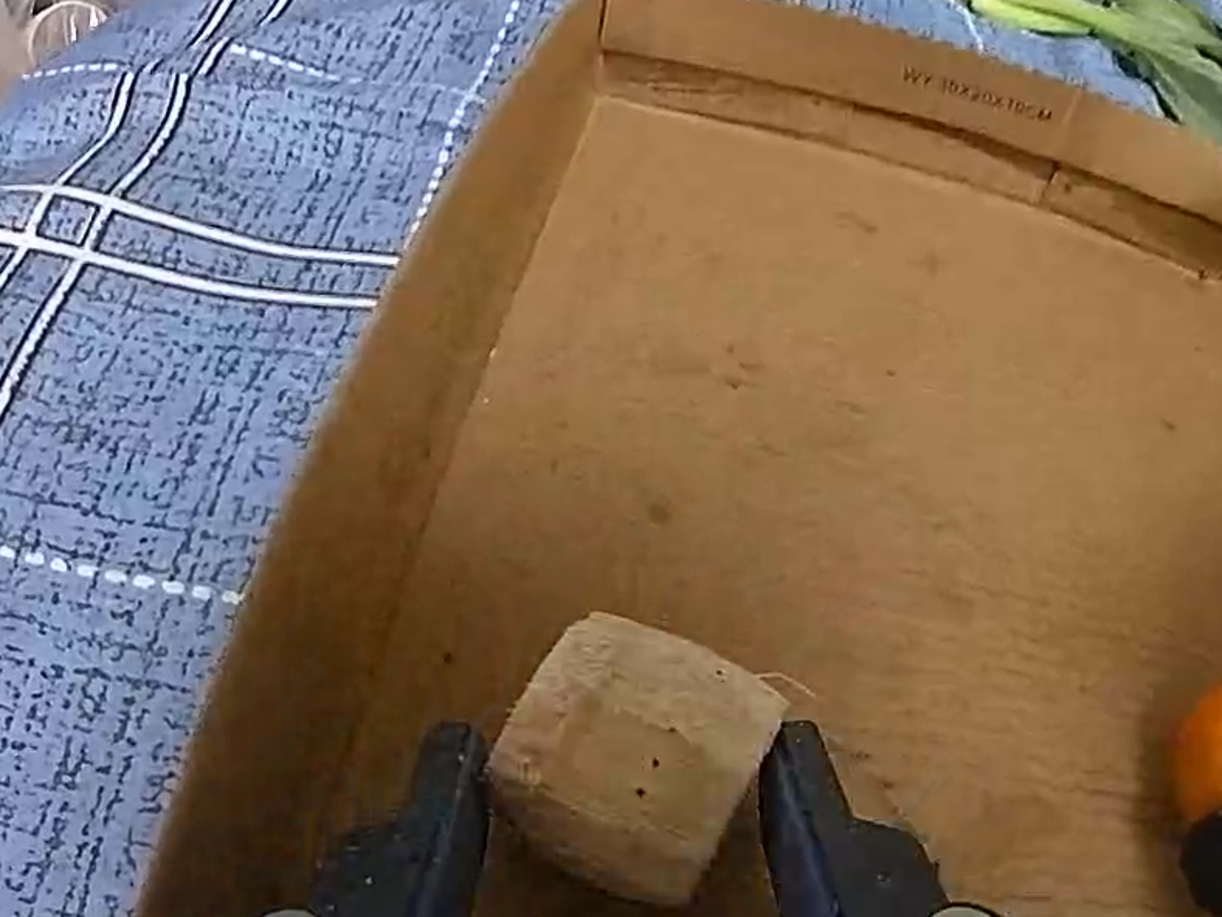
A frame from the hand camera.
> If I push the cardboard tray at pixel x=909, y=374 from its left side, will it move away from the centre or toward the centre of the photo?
away from the centre
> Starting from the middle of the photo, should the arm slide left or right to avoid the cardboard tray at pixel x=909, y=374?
left
